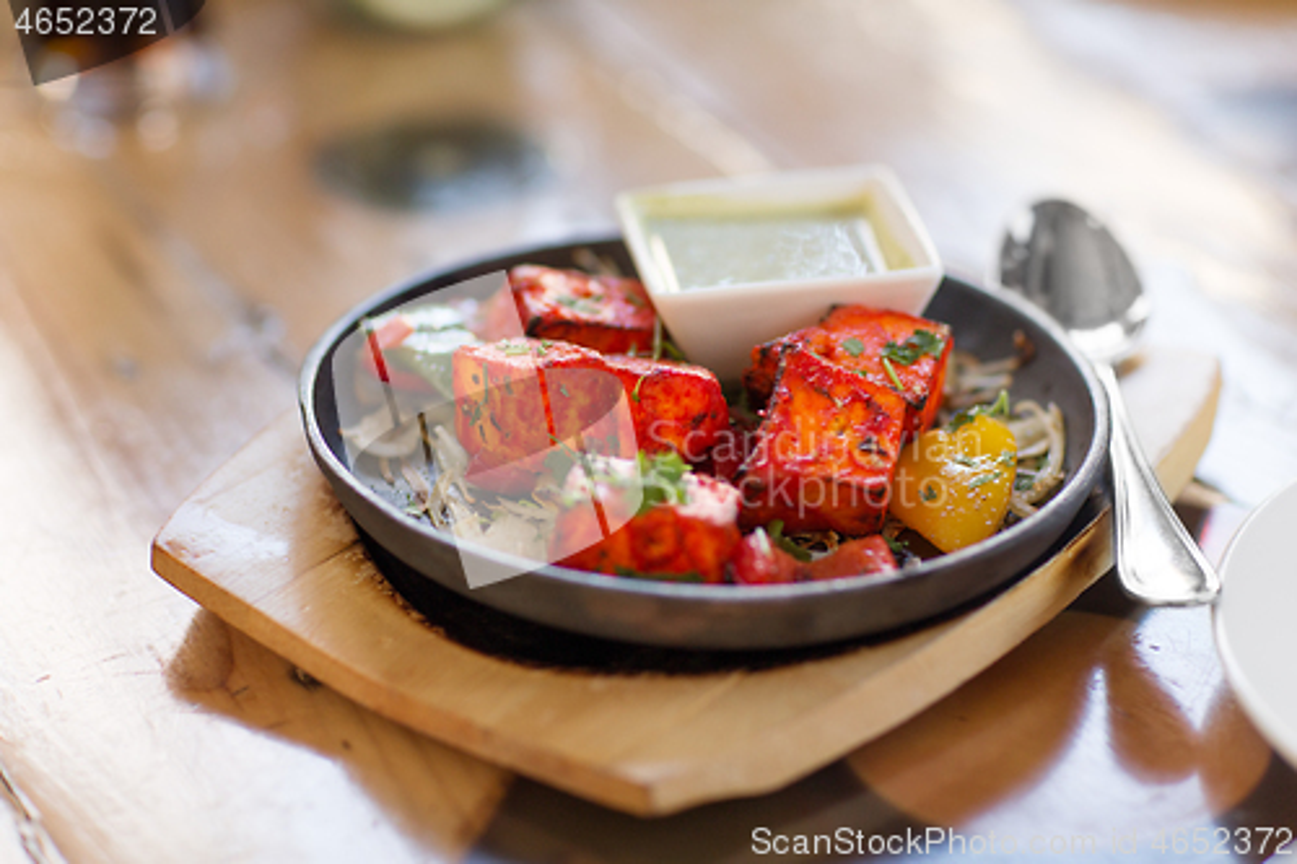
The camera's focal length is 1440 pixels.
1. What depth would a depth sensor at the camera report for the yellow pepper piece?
13.7 inches.
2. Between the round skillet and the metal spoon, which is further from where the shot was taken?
The metal spoon.
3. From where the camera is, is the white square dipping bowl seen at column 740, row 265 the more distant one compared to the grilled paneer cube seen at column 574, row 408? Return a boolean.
True
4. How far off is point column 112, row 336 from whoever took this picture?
19.1 inches.
